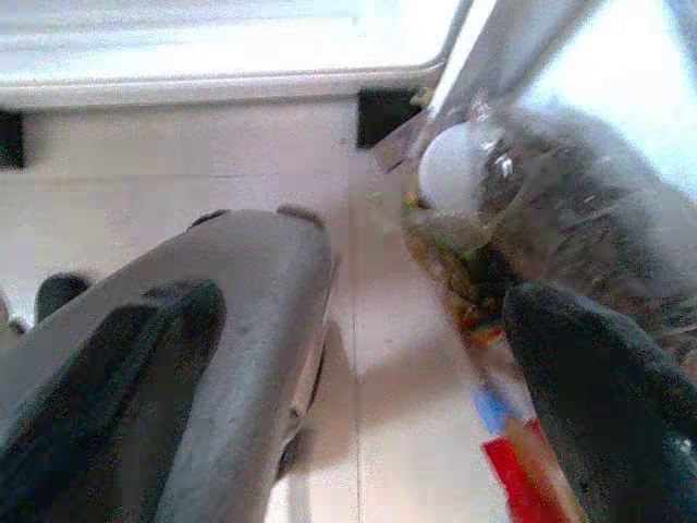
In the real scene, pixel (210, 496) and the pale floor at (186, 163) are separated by 47.8 centimeters, point to point.
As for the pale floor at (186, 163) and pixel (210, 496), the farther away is the pale floor at (186, 163).
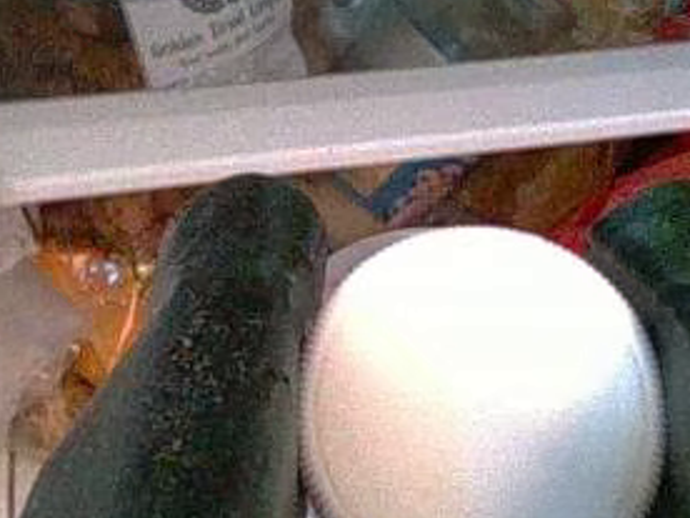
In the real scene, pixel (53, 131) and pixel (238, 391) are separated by 21.7 centimeters, point to point.
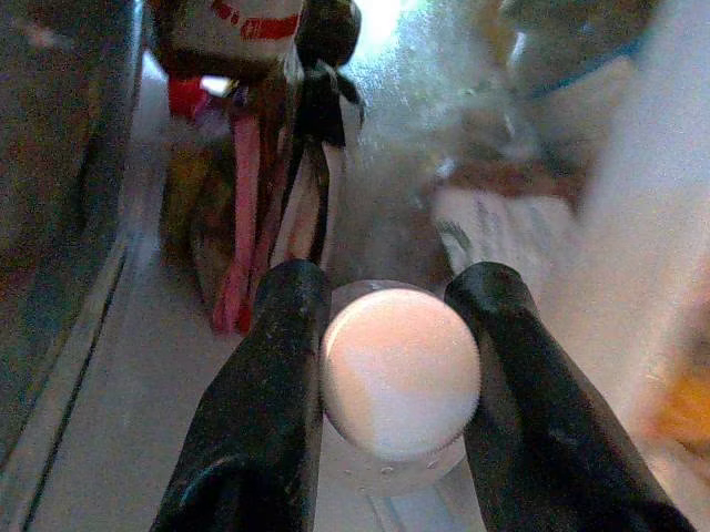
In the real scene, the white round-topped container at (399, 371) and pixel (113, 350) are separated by 25.7 centimeters, point to point.
